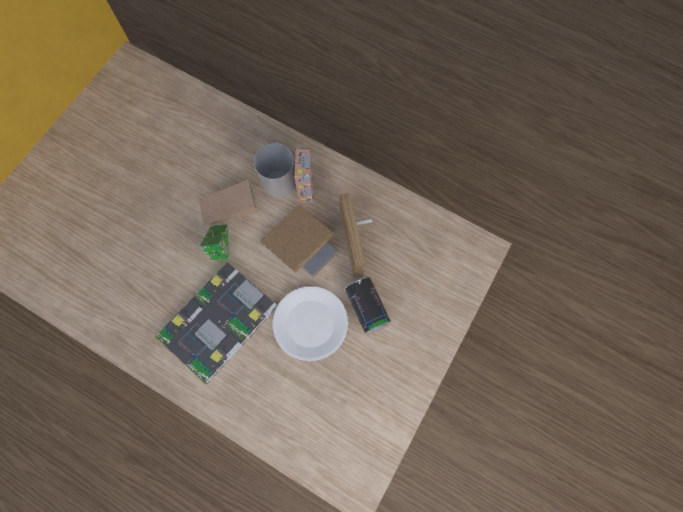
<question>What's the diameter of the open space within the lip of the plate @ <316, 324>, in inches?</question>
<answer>6 in.</answer>
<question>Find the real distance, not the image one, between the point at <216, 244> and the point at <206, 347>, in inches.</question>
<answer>9 in.</answer>
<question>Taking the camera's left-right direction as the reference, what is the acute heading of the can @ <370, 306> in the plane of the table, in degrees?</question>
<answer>66 degrees.</answer>
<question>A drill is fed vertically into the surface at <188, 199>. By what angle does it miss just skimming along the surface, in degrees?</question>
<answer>90 degrees.</answer>
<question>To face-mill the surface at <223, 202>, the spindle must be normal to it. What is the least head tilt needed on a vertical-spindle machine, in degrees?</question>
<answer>17 degrees.</answer>
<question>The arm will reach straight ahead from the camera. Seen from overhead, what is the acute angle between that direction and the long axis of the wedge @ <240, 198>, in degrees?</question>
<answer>74 degrees.</answer>
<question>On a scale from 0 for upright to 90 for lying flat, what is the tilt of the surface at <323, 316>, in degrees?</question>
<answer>90 degrees.</answer>
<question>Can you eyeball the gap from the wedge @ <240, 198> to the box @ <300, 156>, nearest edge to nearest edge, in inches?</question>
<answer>4 in.</answer>
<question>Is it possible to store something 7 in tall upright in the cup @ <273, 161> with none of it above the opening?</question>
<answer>No.</answer>
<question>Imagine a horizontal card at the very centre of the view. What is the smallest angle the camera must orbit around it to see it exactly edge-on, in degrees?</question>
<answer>73 degrees.</answer>
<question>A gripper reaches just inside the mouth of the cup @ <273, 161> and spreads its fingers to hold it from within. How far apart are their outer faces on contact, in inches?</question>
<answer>4 in.</answer>
